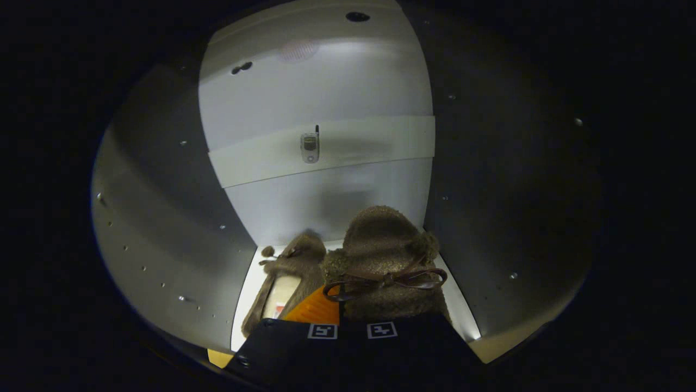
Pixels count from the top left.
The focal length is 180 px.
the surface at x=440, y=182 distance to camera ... 0.23m
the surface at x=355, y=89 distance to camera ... 0.17m
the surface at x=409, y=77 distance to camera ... 0.17m
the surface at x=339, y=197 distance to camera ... 0.26m
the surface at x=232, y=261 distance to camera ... 0.23m
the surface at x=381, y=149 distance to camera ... 0.22m
